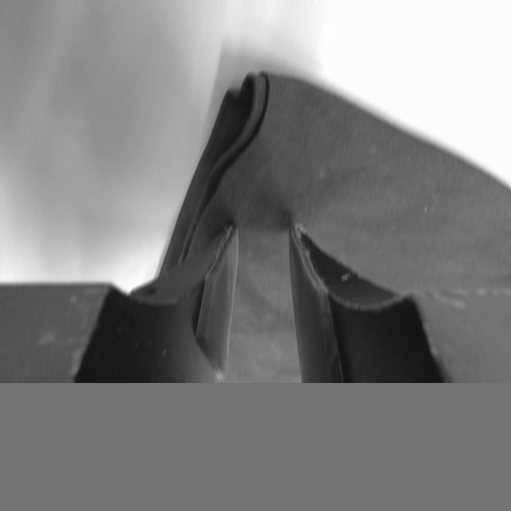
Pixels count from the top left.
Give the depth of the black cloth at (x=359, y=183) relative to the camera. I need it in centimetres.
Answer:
Approximately 15.0 centimeters.
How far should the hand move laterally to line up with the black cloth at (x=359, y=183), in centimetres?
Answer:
Around 4.7 centimeters right.
